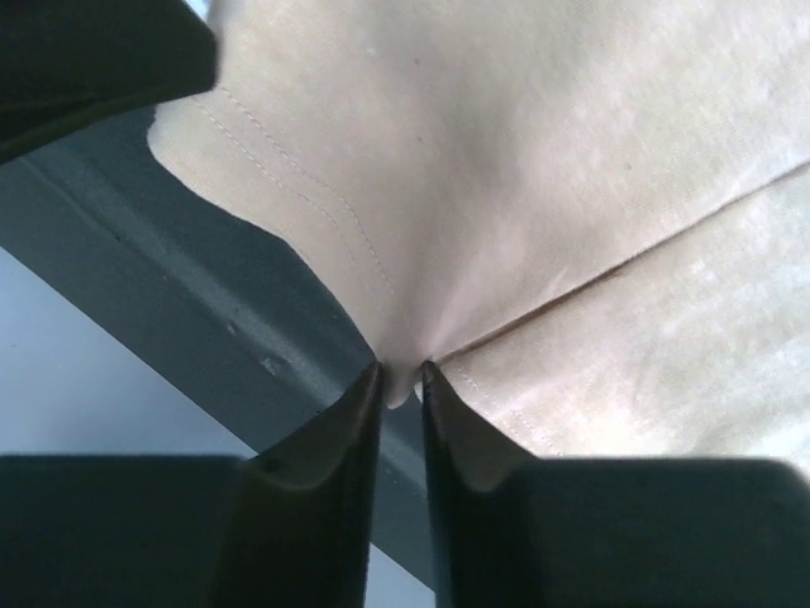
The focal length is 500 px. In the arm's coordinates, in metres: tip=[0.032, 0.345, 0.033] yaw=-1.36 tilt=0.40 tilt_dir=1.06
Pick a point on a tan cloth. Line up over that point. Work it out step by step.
Tan cloth: at (462, 161)
Where the gripper would land: (409, 357)
Offset right in the picture ≈ 0.012 m
Offset up in the picture ≈ 0.063 m
Picture right, in the arm's axes = (cos(yaw), sin(yaw)) = (cos(-1.36), sin(-1.36)) = (0.209, -0.978)
Picture up, in the arm's axes = (-sin(yaw), cos(yaw)) = (0.978, 0.209)
Move = offset right × picture right + offset up × picture up = 0.012 × (0.209, -0.978) + 0.063 × (0.978, 0.209) = (0.064, 0.001) m
Goal = tip + move = (0.032, 0.345) + (0.064, 0.001) = (0.096, 0.346) m
Distance to move = √(0.064² + 0.001²) = 0.064 m
Lined up before the move (within 0.02 m)? 0.064 ≥ 0.02, so no
